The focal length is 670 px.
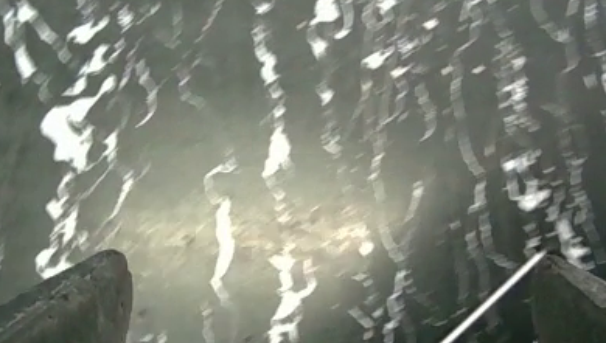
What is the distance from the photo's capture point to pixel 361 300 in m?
0.43

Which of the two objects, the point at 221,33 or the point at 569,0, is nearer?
the point at 221,33

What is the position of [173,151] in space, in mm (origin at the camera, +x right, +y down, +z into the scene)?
(-78, -12, 412)

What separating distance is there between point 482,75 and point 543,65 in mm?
57

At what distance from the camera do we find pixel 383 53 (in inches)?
18.48

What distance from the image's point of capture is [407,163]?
1.502 ft

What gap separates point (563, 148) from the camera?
49.9 centimetres

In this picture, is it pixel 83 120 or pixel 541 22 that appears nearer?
pixel 83 120

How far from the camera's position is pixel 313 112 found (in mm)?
444

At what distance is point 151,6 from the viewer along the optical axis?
42.6 cm

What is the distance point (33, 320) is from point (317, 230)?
0.33m

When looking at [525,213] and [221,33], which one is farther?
[525,213]

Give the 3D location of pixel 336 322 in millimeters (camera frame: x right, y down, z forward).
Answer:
(22, 95, 420)

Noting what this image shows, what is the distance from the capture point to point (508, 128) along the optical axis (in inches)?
19.20

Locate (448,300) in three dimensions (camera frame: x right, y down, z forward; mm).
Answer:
(98, 87, 446)

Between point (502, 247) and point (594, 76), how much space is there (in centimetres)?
16.7

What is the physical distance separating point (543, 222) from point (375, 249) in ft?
0.45

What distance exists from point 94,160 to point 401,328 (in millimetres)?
217

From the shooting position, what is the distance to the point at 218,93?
0.43 metres

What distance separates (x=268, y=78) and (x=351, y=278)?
0.460ft

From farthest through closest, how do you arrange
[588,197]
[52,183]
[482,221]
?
1. [588,197]
2. [482,221]
3. [52,183]

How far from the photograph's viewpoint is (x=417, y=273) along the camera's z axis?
0.44 meters

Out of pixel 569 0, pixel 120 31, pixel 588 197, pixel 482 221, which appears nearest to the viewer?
pixel 120 31
